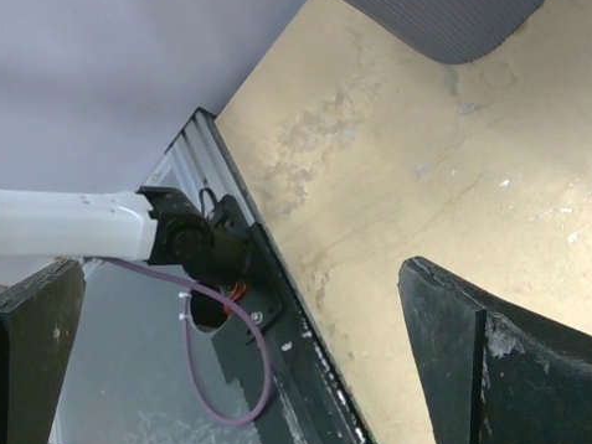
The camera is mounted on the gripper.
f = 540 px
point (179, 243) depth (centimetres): 54
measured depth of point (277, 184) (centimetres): 66
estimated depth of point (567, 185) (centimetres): 43
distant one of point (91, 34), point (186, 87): point (186, 87)
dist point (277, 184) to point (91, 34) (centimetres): 32
